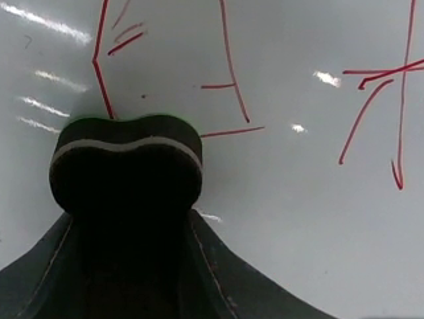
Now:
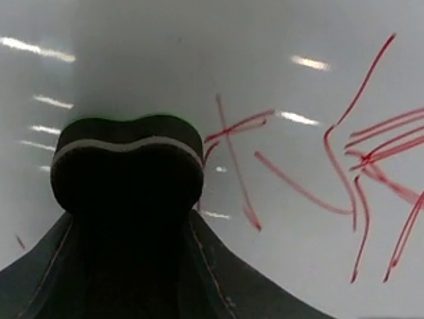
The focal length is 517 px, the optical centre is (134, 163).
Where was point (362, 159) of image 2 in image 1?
out of view
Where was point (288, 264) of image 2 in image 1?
[415, 230]
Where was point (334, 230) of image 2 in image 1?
out of view
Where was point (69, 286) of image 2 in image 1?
on the gripper
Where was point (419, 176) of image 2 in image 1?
out of view
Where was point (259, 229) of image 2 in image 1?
[399, 187]
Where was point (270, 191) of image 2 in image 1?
out of view
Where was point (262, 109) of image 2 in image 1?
out of view
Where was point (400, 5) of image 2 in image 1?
out of view
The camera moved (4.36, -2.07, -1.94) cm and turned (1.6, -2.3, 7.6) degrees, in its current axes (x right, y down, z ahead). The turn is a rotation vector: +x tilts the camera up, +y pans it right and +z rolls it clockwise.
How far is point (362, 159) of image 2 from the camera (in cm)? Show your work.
Match in image 1: out of view, so can't triangulate
Depth ≈ 14.7 cm
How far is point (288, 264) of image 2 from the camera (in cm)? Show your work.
Match in image 1: (415, 230)
Lens distortion: small
Without the rotation = (415, 230) rotated by (-1.6, 2.3, -7.6) degrees = (451, 206)
Disparity in x = 451 − 288 = 163 px
Pixels from centre = 451 − 134 = 317 px
Depth = (focal length × move right − pixels from centre × move ahead) / disparity = (517 × 4.36 − 317 × (-1.94)) / 163 = (2254.12 − (-614.98)) / 163 = 2869.1 / 163 = 17.6 cm
